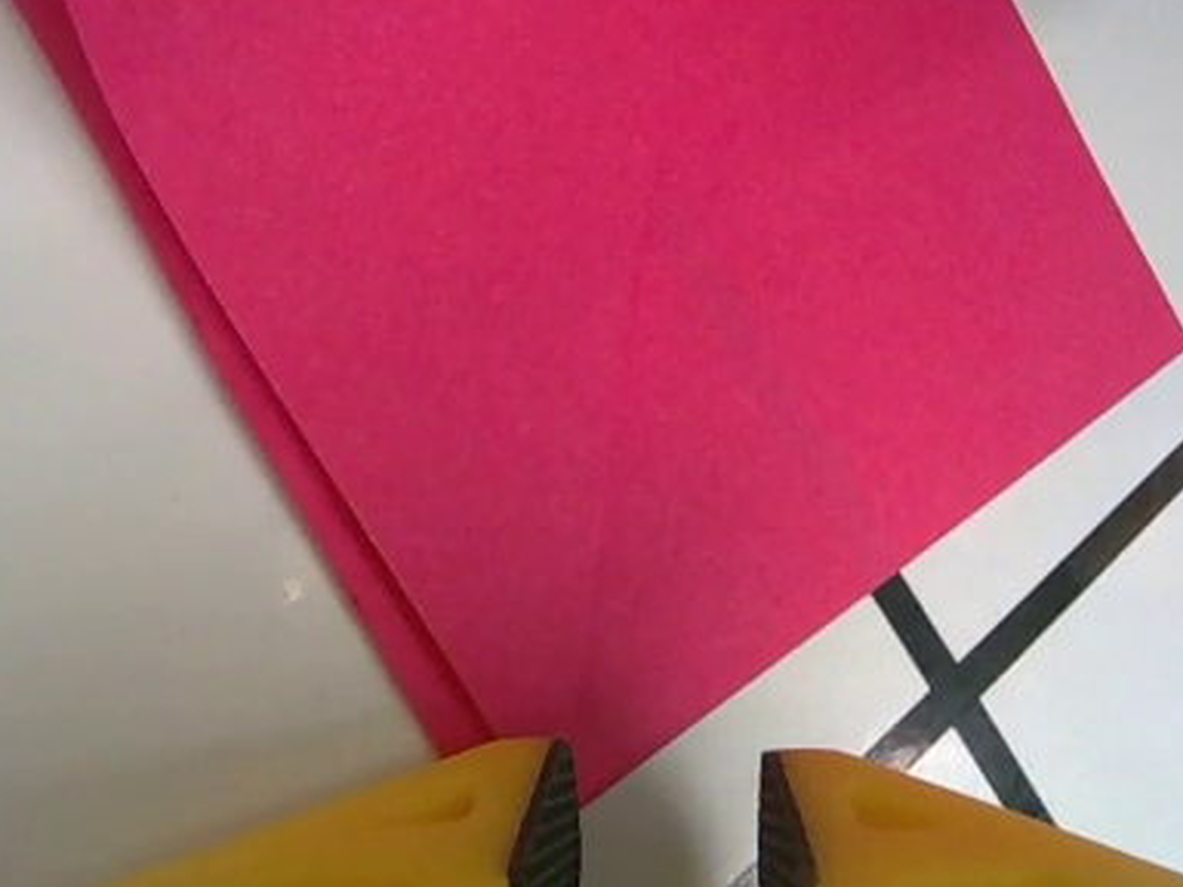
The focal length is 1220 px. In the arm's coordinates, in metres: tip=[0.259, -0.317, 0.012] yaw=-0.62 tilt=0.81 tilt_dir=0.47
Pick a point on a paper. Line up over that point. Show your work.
Paper: pixel (586, 121)
Where the gripper would land: (635, 797)
Offset right in the image ≈ -0.005 m
Offset up in the image ≈ 0.058 m
Image right, in the arm's axes = (cos(yaw), sin(yaw)) = (cos(-0.62), sin(-0.62)) = (0.814, -0.581)
Image up, in the arm's axes = (-sin(yaw), cos(yaw)) = (0.581, 0.814)
Move = offset right * image right + offset up * image up = -0.005 * (0.814, -0.581) + 0.058 * (0.581, 0.814) = (0.030, 0.050) m
Target = tip + move = (0.259, -0.317) + (0.030, 0.050) = (0.289, -0.267) m
Distance to move = sqrt(0.030^2 + 0.050^2) = 0.058 m
Lined up to begin with (within 0.02 m)? 0.058 >= 0.02, so no
